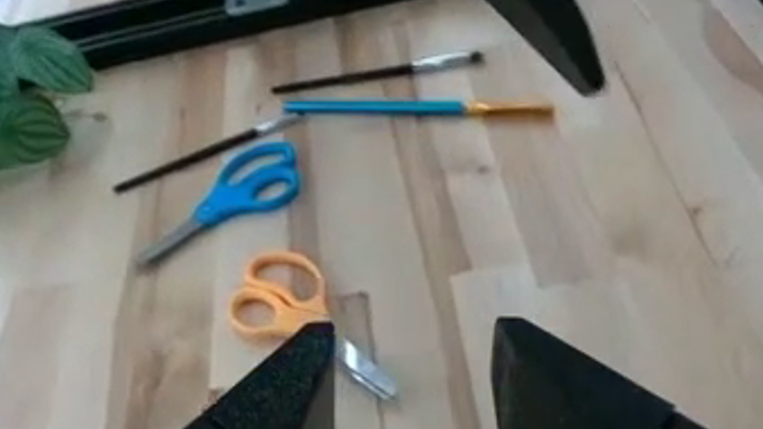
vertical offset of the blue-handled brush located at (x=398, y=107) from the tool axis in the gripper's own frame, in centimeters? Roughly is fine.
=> Down by 4 cm.
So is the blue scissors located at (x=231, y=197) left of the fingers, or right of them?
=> Left.
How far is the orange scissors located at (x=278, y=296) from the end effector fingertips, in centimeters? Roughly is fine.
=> 29 cm.
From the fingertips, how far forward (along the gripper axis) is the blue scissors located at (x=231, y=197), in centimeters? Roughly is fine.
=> 34 cm.
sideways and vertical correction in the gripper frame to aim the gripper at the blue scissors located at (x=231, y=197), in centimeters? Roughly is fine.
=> Left by 9 cm / down by 9 cm.
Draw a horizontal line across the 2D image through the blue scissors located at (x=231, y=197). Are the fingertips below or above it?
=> Below.
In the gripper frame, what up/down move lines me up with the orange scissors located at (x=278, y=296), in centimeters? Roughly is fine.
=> Down by 12 cm.
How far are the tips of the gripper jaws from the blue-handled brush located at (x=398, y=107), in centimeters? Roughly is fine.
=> 39 cm.
